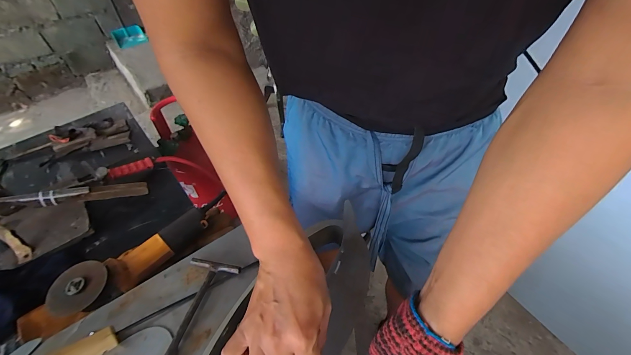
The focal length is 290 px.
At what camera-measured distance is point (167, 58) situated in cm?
27.5

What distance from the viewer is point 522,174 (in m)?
0.232

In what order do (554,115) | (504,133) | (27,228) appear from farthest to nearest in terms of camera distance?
(27,228) → (504,133) → (554,115)

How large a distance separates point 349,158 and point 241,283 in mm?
248

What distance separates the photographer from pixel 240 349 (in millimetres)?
286

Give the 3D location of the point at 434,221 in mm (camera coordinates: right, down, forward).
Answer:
(211, 78, 516)

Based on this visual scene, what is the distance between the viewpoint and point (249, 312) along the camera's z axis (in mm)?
297

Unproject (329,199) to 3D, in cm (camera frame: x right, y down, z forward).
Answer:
(2.7, 4.3, 55.5)

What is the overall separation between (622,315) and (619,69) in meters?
2.054

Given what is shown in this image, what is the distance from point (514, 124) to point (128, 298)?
1.684 feet

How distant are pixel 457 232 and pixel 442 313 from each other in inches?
2.80

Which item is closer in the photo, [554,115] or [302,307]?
[554,115]

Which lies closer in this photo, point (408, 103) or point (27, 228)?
point (408, 103)

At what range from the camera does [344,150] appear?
18.34 inches

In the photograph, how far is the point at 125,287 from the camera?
554mm

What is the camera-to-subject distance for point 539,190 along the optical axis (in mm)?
224

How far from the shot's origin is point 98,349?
350mm

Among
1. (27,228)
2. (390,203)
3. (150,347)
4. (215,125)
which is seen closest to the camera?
(215,125)

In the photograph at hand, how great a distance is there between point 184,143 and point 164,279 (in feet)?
2.621

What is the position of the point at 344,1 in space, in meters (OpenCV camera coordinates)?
(0.020, -0.120, 0.199)

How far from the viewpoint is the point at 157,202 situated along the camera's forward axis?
29.72 inches

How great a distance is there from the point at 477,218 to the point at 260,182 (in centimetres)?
20.5

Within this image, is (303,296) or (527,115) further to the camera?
(303,296)
